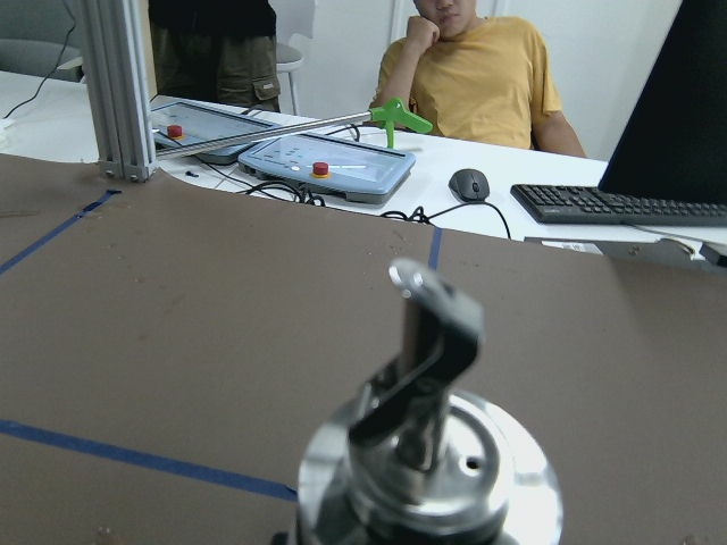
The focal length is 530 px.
**Distance to the spot at pixel 699,208 exceeds distance to the spot at pixel 101,136 by how much? Tell me briefly.**
37.3 cm.

**Please report the distance between the lens and the spot at pixel 132,497. Tell me briefly.**
It's about 31.5 cm away.

**How far does the camera sit from the spot at pixel 640,394? Tell me briefly.**
It's 44.0 cm away.

**How far into the scene is the spot at pixel 482,147, counting from the camera? Tell me briefly.**
The spot at pixel 482,147 sits about 126.0 cm away.

**Is it more than 75 cm from the camera to the spot at pixel 476,59? (yes/no)**
Yes

**At what distance from the camera does the spot at pixel 489,383 appear? Tell me briefly.**
Close to 43.2 cm.

